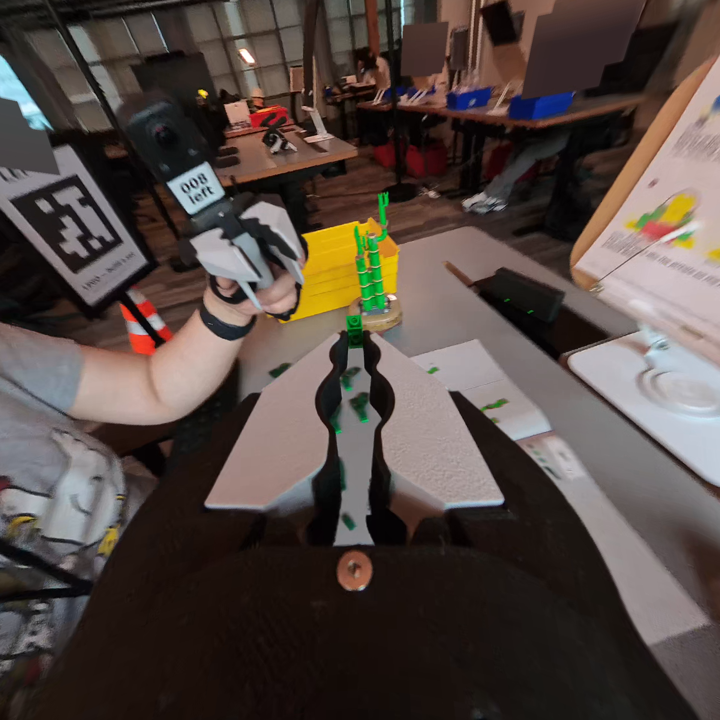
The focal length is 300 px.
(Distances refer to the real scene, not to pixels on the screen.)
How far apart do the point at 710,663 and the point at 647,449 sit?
0.190 m

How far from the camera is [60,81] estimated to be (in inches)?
196.37

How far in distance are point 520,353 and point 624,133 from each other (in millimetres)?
2907

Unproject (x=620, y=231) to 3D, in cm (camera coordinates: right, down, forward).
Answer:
(30.4, -15.0, 35.3)

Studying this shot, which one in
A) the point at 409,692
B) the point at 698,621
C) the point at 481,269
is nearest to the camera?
the point at 409,692

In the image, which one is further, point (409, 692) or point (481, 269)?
point (481, 269)

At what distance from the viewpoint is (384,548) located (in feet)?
0.175

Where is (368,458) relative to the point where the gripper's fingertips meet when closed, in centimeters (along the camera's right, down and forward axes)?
(1.2, 14.4, 25.0)

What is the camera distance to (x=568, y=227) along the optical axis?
209.7cm

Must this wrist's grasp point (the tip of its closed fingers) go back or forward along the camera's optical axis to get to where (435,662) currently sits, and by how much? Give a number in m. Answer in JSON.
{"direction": "back", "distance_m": 0.112}

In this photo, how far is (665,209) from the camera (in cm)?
31.5

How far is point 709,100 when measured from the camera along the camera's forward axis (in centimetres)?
28.3

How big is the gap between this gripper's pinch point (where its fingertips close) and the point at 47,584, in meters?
0.398

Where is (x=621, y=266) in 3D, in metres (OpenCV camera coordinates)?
(0.302, -0.108, 0.348)

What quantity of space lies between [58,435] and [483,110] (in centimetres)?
295.5

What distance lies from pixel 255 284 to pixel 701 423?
1.742ft

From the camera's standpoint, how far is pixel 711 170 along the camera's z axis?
283 mm

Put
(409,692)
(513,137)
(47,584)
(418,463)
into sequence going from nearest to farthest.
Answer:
(409,692) < (418,463) < (47,584) < (513,137)

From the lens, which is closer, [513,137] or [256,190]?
[256,190]

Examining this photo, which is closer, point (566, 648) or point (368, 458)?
point (566, 648)

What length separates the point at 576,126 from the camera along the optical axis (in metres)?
1.817

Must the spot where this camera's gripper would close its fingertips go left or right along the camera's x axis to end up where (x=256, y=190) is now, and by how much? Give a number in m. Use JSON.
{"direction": "left", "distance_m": 0.554}

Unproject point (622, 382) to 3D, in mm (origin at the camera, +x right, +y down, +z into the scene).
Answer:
(366, 32, 422)

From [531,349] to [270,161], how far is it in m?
1.747

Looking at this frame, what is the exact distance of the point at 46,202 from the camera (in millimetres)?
590

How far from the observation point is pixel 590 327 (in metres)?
0.513

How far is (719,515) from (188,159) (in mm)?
594
